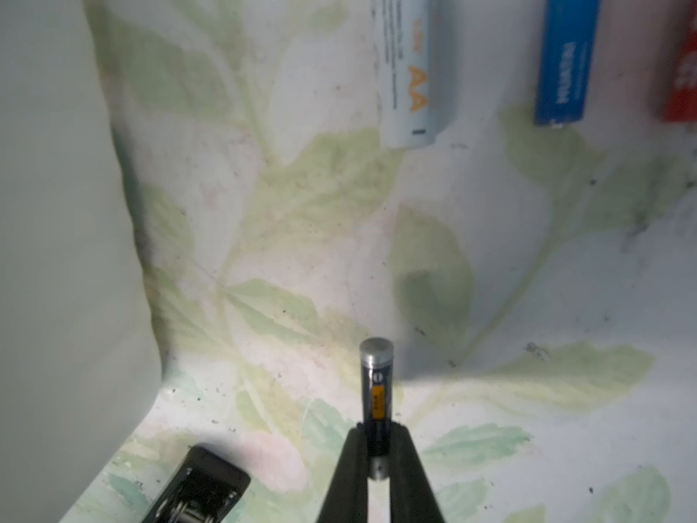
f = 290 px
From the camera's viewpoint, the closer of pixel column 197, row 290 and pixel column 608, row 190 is pixel column 608, row 190.
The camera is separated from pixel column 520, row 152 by 7 cm.
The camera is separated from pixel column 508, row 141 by 7 cm.
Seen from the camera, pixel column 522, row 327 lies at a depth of 9 cm.
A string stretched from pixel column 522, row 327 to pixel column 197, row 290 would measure 11 cm.
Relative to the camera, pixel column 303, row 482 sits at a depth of 14 cm.
